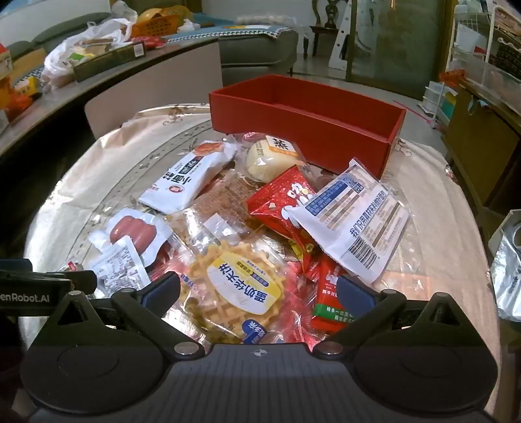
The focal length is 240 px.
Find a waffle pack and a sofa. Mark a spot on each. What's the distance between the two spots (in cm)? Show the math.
Waffle pack: at (238, 286), depth: about 17.3 cm
Sofa: at (257, 42), depth: about 73.1 cm
Gap across the image: about 71.1 cm
Depth gap = 73.1 - 17.3 = 55.8 cm
Straight-line distance = sqrt(gap across the image^2 + depth gap^2) = sqrt(71.1^2 + 55.8^2) = 90.4 cm
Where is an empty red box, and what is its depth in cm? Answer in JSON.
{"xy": [309, 120], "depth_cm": 27.3}
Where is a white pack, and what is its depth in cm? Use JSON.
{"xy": [355, 221], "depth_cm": 19.7}
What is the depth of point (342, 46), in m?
1.69
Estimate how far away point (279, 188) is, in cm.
23.8
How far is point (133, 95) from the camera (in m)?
0.41
